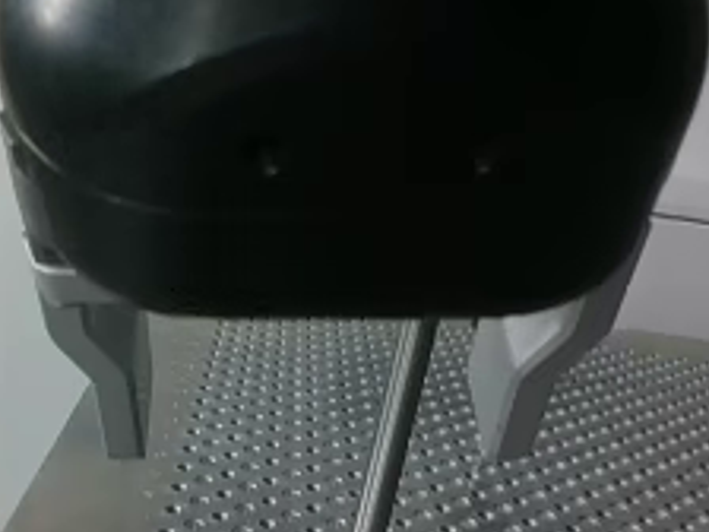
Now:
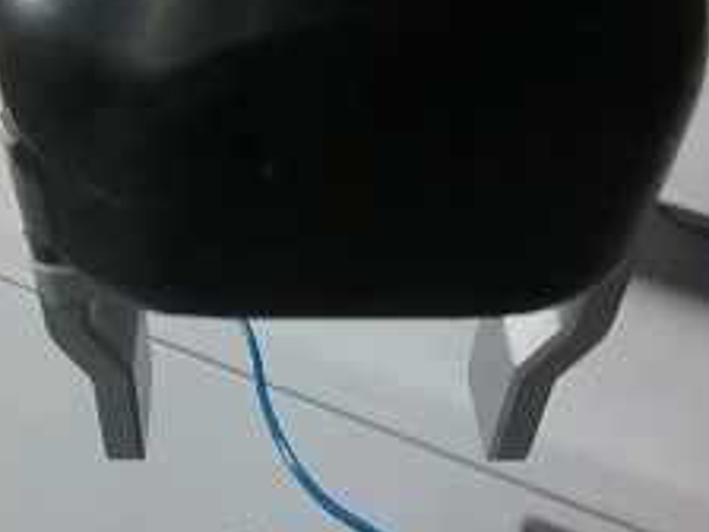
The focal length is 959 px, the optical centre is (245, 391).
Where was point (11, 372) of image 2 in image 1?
out of view
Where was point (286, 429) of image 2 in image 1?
hidden
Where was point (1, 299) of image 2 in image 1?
out of view
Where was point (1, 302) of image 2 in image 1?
out of view
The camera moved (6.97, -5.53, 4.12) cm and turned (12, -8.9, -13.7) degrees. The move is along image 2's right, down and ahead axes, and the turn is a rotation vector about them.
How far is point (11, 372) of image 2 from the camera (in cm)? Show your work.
In image 1: out of view, so can't triangulate
Depth by eye: about 129.0 cm
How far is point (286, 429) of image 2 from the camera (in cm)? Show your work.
In image 1: hidden, so can't triangulate
Depth by eye: about 119.3 cm
